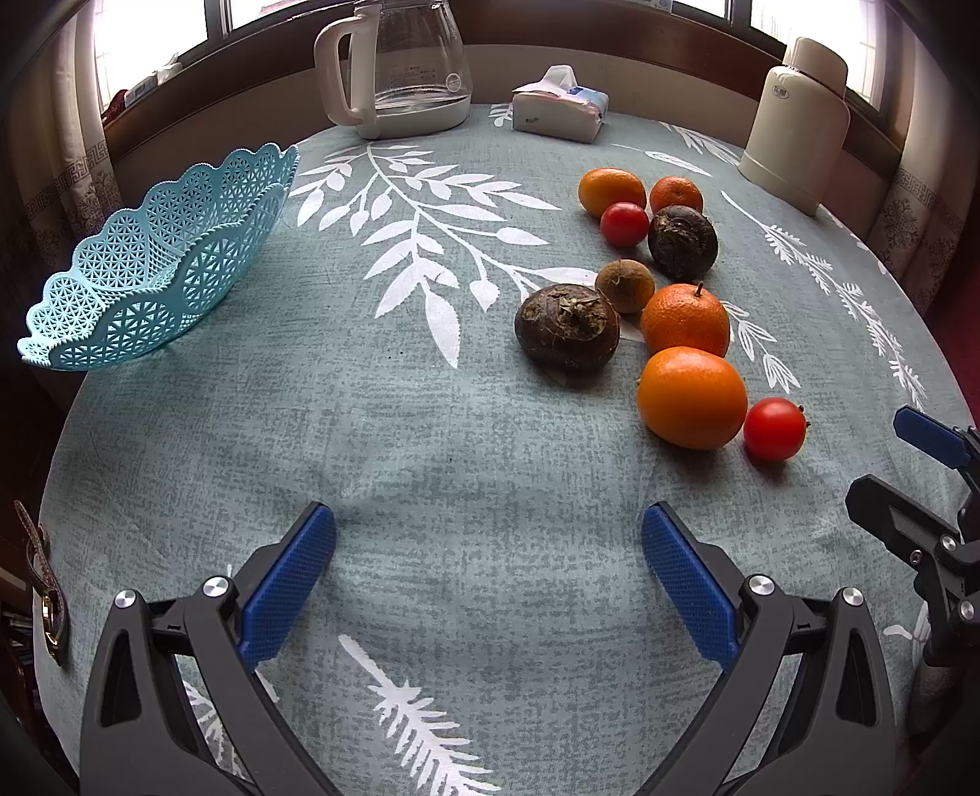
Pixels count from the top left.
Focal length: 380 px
<question>Down or up: in the picture, where is the red tomato at (773, 429) compared with the blue lattice basket at (188, 266)?
(A) up
(B) down</question>
<answer>B</answer>
<question>In this image, would the red tomato at (773, 429) be right or left of the blue lattice basket at (188, 266)?
(A) right
(B) left</question>
<answer>A</answer>
<question>If the blue lattice basket at (188, 266) stays put, which way does the dark brown round fruit at (566, 324) go to reach it, right or left?
(A) left
(B) right</question>
<answer>A</answer>
<question>Is the width of the dark brown round fruit at (566, 324) greater than 5.9 centimeters?
(A) Yes
(B) No</question>
<answer>B</answer>
